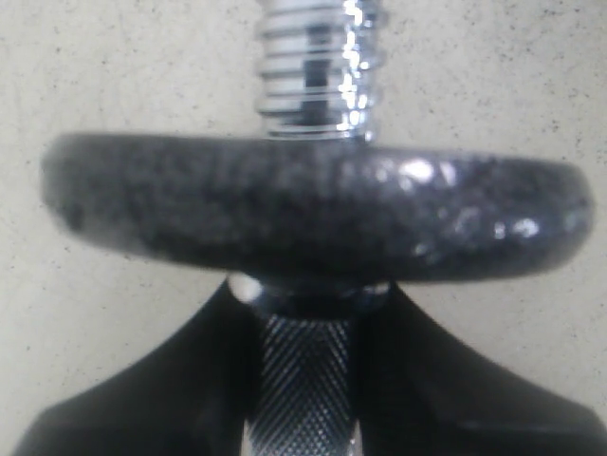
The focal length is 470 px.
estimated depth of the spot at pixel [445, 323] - 150 mm.
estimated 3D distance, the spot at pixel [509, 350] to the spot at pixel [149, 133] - 132 mm.
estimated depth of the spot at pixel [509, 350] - 152 mm.
